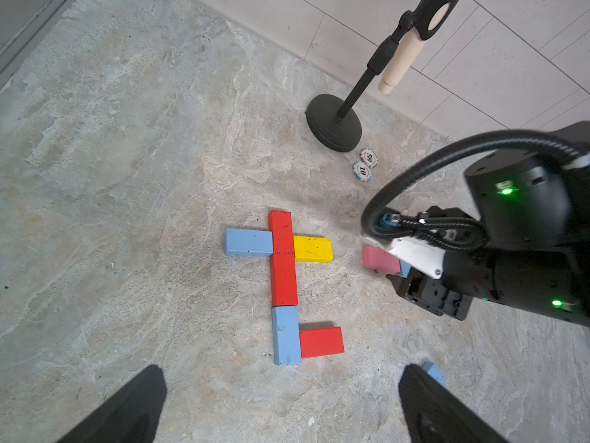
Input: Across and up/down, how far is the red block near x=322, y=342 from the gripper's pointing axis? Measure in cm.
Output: Right: 4.7 cm, down: 16.1 cm.
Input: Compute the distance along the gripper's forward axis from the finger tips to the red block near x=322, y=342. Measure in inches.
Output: 5.9 in.
